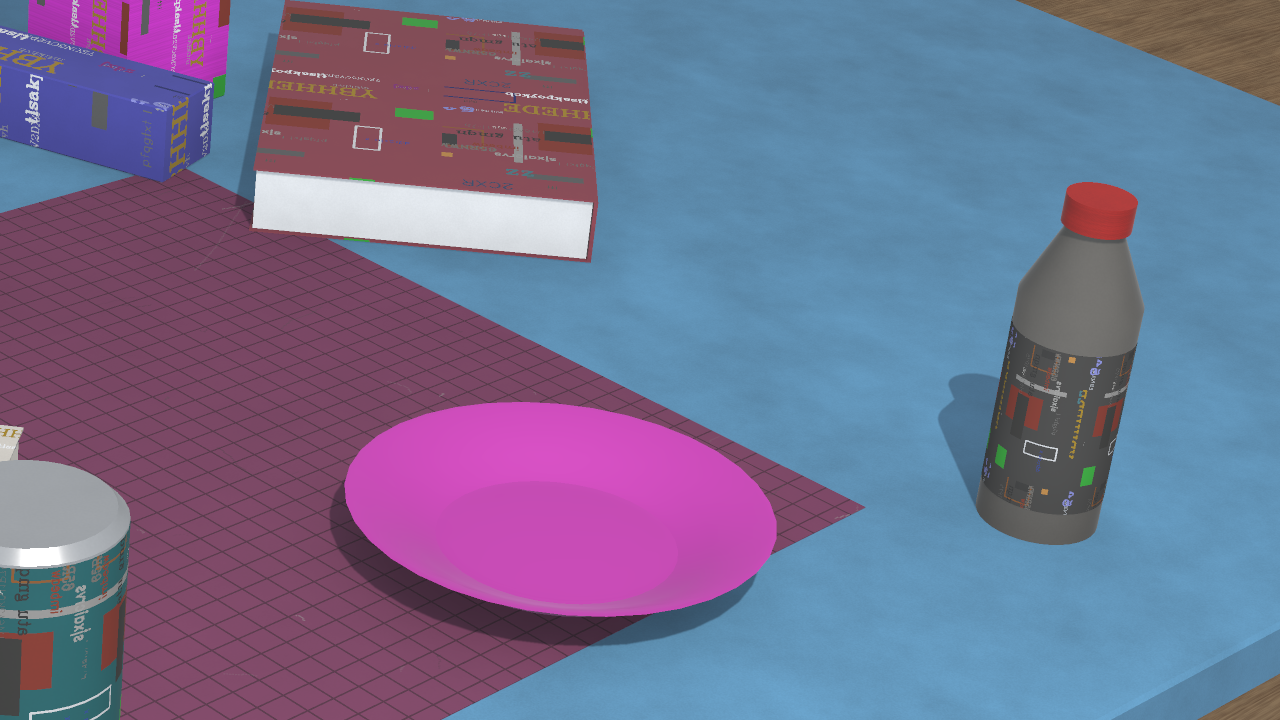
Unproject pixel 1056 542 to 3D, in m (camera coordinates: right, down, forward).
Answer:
(0.179, 0.078, 1.261)

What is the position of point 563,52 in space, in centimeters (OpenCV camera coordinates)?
(-4.3, -17.2, 163.7)

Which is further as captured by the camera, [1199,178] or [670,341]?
[1199,178]

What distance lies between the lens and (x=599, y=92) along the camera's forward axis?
1684 millimetres

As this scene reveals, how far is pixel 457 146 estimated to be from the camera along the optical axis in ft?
4.902

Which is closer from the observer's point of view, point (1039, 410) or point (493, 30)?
point (1039, 410)

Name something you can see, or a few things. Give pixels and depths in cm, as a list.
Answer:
- book (428, 133): 150.5 cm

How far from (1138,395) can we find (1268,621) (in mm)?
206

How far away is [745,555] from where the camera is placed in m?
1.182

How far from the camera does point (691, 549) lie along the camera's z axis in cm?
120.5

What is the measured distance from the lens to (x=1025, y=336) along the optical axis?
1.232 metres

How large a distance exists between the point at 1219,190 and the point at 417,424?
0.610 meters

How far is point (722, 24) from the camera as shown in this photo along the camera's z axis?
181.6cm

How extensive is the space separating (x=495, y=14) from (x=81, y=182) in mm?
378

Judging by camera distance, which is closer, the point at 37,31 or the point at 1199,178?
the point at 37,31

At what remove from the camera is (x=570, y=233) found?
1.462 meters

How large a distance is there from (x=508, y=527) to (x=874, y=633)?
0.514 feet

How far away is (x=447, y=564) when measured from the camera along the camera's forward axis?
46.11 inches
